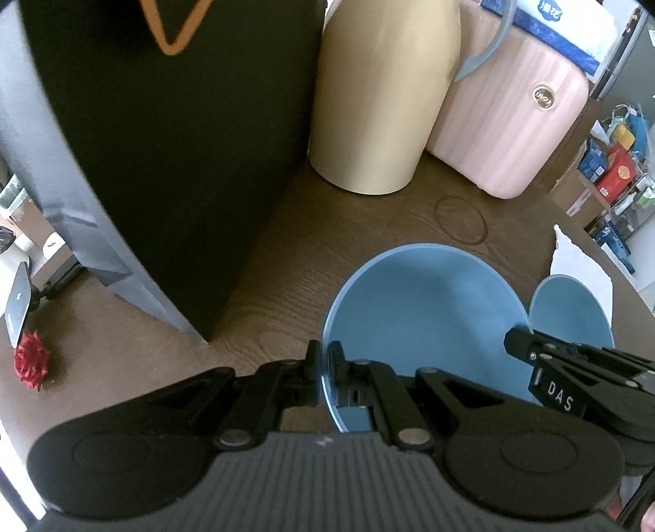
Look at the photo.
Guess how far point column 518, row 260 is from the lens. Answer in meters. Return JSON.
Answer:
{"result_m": 0.339}
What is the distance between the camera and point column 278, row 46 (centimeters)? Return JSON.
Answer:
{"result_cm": 15.8}
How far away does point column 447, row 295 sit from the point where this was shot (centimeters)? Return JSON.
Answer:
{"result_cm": 21.6}
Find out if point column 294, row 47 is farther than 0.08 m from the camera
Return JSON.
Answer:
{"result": true}
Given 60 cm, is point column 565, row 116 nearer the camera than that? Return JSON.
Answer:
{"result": true}
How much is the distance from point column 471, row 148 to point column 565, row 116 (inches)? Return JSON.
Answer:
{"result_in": 5.4}
